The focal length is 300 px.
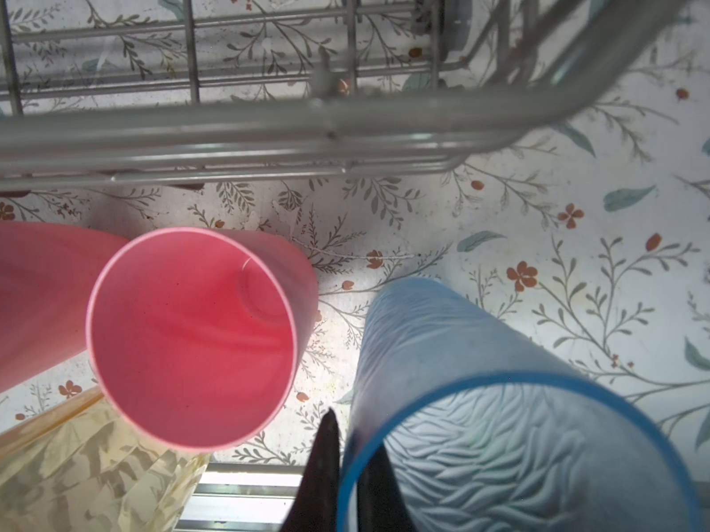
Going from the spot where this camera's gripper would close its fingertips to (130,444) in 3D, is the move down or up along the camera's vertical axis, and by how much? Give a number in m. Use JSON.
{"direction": "down", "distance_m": 0.029}

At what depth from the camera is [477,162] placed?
19.2 cm

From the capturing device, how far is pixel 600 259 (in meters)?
0.196

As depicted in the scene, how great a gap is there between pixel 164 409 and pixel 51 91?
22.6 centimetres

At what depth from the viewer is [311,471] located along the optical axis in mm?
67

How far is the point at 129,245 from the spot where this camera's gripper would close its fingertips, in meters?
0.099

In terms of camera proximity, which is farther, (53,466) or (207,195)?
(207,195)

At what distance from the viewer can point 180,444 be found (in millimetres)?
111

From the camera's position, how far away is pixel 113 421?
13.6 cm

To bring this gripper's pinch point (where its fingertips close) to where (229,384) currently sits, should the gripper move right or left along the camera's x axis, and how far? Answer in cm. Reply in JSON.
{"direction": "left", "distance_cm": 6.2}

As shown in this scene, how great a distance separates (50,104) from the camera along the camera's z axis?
0.201 m

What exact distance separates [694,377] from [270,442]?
295mm

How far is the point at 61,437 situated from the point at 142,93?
192 millimetres

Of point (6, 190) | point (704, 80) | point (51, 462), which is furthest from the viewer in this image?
point (6, 190)

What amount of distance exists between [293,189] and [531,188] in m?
0.156

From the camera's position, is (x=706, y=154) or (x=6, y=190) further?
(x=6, y=190)

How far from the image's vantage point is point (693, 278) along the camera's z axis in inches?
7.63

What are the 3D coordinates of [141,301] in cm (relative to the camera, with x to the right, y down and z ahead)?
(-9.3, 1.4, 12.9)

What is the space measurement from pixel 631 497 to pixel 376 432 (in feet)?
0.265

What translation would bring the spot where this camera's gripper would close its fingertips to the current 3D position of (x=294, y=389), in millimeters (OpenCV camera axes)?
(-44, 34, 121)

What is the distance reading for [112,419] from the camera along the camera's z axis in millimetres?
135

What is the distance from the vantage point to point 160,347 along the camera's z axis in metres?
0.139

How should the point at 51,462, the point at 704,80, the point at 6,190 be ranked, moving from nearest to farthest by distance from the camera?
1. the point at 51,462
2. the point at 704,80
3. the point at 6,190

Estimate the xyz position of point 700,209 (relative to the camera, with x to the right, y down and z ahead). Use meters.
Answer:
(0.218, -0.033, 0.189)

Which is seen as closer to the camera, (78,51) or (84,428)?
(84,428)

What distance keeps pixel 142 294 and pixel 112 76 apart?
0.539ft

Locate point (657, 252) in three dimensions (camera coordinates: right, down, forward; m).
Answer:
(0.195, -0.008, 0.193)
